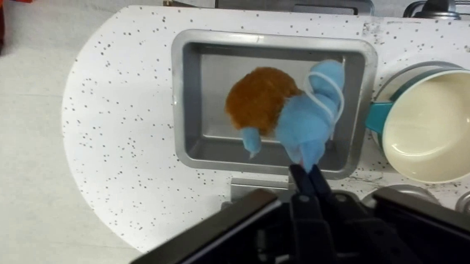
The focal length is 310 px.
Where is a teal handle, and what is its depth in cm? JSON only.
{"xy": [379, 107], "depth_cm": 31.9}
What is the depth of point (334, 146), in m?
0.460
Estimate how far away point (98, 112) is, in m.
0.424
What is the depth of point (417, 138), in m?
0.364
